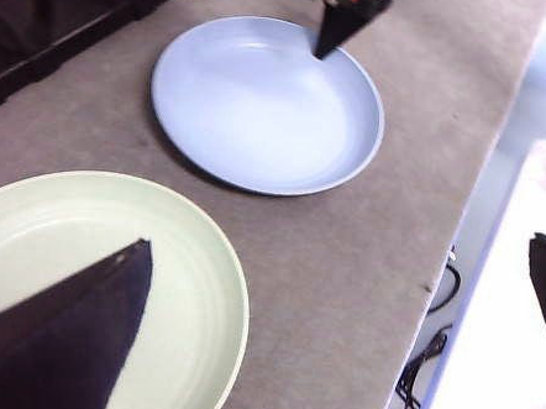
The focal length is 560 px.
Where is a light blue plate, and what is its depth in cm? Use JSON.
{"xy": [278, 121], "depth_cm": 50.2}
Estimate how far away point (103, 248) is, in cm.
37.6
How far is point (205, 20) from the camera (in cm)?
55.9
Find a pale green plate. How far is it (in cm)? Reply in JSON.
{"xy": [31, 232], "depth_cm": 36.6}
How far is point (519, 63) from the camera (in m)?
0.680
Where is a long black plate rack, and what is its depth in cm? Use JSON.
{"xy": [15, 16], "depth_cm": 46.5}
